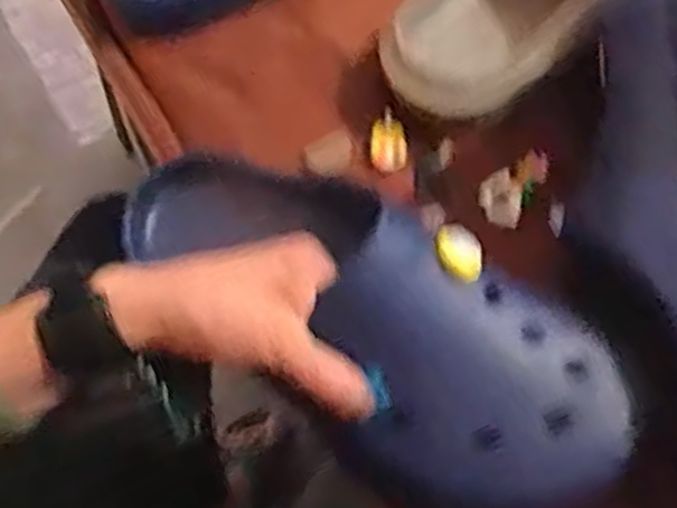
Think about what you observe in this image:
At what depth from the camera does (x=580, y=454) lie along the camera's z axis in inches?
15.92

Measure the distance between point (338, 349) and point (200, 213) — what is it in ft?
0.448

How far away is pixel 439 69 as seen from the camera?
21.30 inches

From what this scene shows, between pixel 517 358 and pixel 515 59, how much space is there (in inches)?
8.20

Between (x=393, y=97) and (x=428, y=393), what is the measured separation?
0.212m

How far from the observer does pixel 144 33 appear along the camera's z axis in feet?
1.906

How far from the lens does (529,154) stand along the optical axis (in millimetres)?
518

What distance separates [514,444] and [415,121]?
0.222 meters

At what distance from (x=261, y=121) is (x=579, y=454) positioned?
0.295 metres

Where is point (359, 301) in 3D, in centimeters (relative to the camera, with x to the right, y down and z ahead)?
(1.0, 2.3, 40.7)

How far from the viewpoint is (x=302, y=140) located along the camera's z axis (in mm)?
556

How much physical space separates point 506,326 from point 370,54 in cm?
22.3

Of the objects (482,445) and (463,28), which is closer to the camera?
(482,445)

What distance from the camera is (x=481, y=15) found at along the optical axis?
0.534 metres

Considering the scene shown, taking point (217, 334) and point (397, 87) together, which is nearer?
point (217, 334)

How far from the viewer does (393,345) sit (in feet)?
1.349

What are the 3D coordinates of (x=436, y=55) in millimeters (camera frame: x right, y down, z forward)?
(63, -127, 542)

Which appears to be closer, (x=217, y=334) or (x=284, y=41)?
(x=217, y=334)

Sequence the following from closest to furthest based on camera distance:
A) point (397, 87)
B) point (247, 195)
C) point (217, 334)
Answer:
point (217, 334) < point (247, 195) < point (397, 87)

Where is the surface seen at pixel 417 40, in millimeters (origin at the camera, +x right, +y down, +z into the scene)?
(51, -137, 545)

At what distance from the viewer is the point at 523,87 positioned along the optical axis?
0.524 meters

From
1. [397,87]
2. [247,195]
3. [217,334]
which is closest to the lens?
[217,334]

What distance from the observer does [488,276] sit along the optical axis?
0.416m
